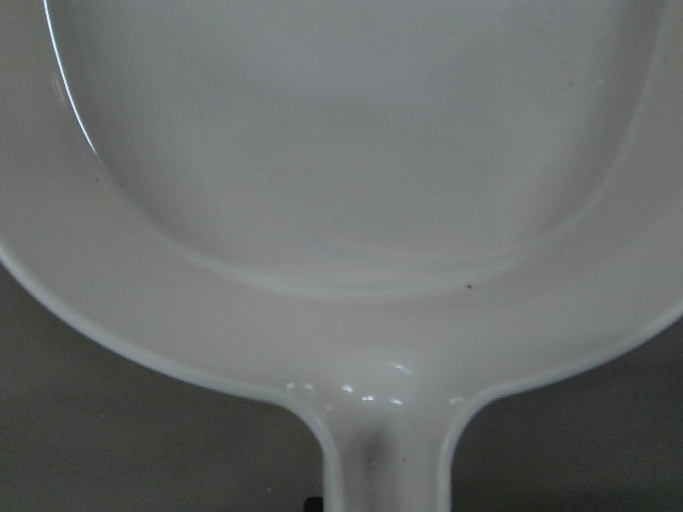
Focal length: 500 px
Does the surface at 319,101 sit beyond the 400 mm mark from the camera? no
Need depth of the surface at 276,107 from the camera. The depth is 157 mm.
What is the distance between the surface at 667,365 and the surface at 153,360, measured point to point? I get 187 mm.
